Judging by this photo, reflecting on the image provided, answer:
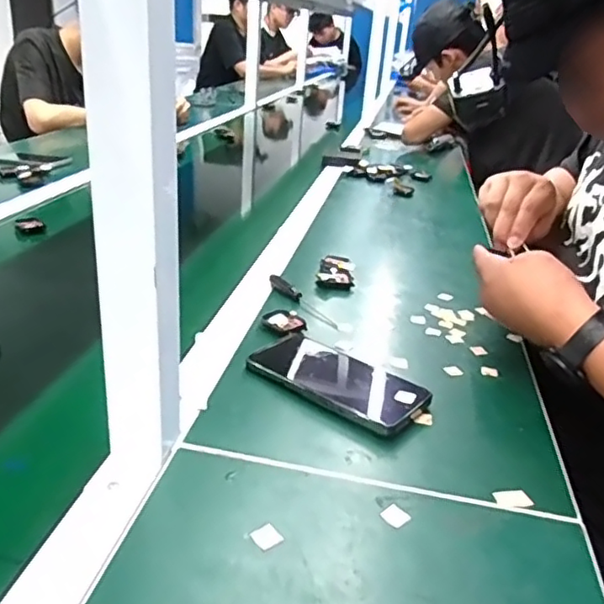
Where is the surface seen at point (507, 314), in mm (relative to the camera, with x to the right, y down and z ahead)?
(198, 12, 583)

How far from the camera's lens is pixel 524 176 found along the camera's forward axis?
69.3cm

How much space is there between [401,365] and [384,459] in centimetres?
15.1

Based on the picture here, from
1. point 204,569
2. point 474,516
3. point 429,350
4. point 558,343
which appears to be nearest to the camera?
point 204,569

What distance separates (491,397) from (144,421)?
324 mm

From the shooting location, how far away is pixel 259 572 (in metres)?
0.371

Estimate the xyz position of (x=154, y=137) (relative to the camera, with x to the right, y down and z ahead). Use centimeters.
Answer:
(-8.5, -9.5, 35.1)

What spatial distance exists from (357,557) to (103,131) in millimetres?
302

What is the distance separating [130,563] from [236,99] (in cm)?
225.8

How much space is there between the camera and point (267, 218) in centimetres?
234.1

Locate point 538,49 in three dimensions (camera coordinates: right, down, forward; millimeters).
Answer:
(205, -219, 526)

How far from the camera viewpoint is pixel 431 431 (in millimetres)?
519

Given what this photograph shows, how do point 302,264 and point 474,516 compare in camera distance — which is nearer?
point 474,516

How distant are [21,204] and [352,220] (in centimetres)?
53.1

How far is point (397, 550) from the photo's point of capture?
0.393 meters

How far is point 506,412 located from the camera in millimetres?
553

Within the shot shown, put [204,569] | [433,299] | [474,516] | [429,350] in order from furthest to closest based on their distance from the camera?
[433,299]
[429,350]
[474,516]
[204,569]

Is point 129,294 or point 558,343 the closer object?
point 129,294

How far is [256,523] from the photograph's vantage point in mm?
405

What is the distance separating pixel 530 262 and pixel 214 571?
15.57 inches

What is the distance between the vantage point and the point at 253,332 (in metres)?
0.636

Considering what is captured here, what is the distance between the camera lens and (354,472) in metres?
0.463

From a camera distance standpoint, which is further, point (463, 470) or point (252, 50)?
point (252, 50)
